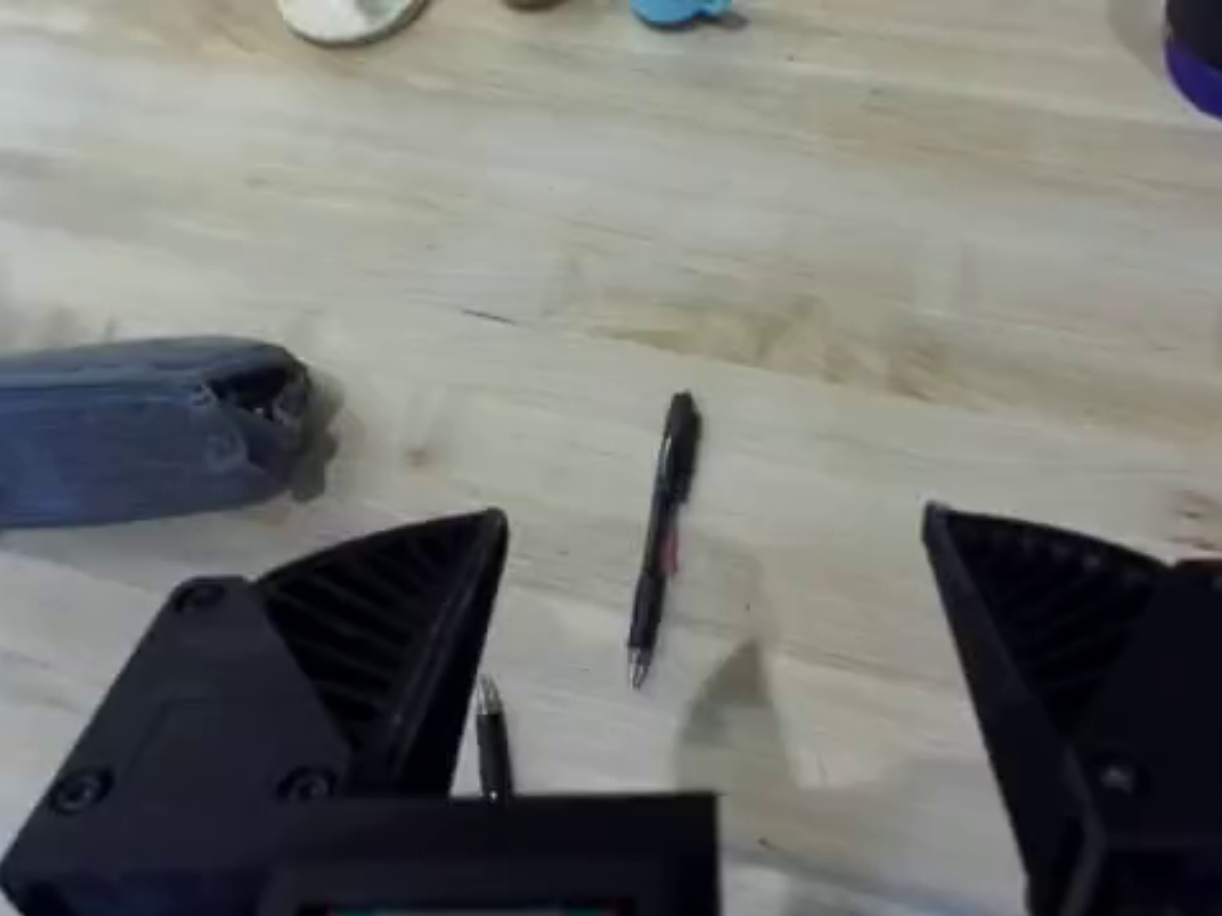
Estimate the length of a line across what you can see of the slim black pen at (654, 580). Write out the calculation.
Real span ≈ 14.4 cm
Endpoints: (636, 687), (688, 393)
Span in the image = √((688 - 636)² + (687 - 393)²) = 299 px
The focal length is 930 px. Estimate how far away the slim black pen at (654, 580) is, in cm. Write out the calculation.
Distance from the camera = focal length × real span / span in the image = 930 × 14.4 / 299 = 44.8 cm
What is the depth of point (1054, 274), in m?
0.475
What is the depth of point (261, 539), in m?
0.474
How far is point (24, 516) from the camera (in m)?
0.474
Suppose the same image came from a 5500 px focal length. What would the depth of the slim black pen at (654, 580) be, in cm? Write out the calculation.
Distance from the camera = focal length × real span / span in the image = 5500 × 14.4 / 299 = 264.9 cm
